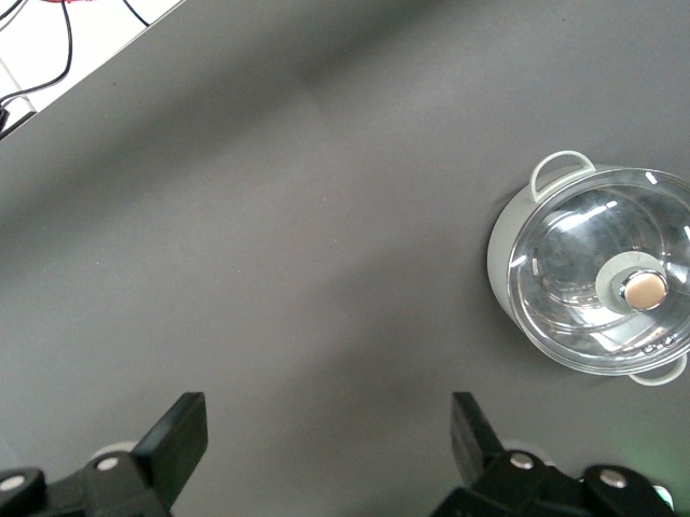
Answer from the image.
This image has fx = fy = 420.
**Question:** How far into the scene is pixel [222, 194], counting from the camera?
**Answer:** Around 641 millimetres.

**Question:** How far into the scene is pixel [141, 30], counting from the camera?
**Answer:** Around 610 millimetres.

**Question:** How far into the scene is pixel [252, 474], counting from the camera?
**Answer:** Around 739 millimetres.

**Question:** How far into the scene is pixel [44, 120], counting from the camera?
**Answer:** Around 653 millimetres.

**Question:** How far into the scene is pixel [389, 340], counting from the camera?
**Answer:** Around 655 millimetres.

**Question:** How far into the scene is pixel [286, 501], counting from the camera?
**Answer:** Around 742 millimetres.

